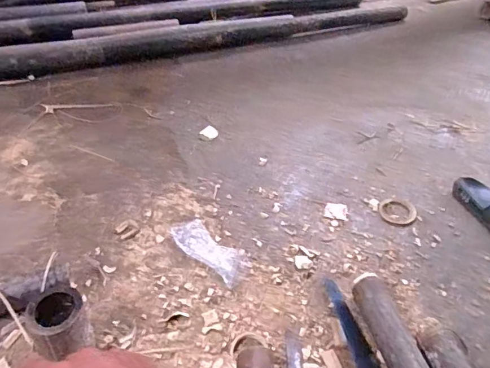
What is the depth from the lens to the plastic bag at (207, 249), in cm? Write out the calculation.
Edges: (172, 227), (239, 279)
Actual span across the line of sight ~ 20.3 cm
Apparent span = sqrt((239 - 172)**2 + (279 - 227)**2) = 85 px
Focal length ~ 430 px
Depth = focal length * actual span / apparent span = 430 * 20.3 / 85 = 102.7 cm
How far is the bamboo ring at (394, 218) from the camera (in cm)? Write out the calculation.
Edges: (377, 208), (416, 216)
Actual span across the line of sight ~ 10.6 cm
Apparent span = sqrt((416 - 377)**2 + (216 - 208)**2) = 40 px
Depth = focal length * actual span / apparent span = 430 * 10.6 / 40 = 114.0 cm
